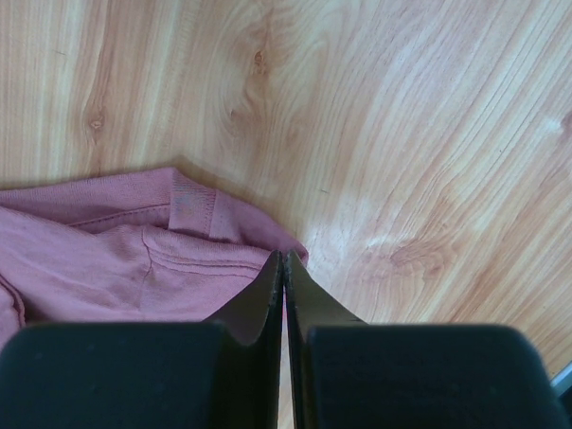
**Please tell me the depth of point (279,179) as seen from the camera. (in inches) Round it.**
Around 6 in

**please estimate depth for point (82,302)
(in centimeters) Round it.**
Around 18 cm

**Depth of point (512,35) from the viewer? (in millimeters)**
Around 125 mm

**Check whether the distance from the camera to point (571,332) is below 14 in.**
Yes

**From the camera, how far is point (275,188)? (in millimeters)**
Around 156 mm

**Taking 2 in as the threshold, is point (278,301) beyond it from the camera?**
Yes

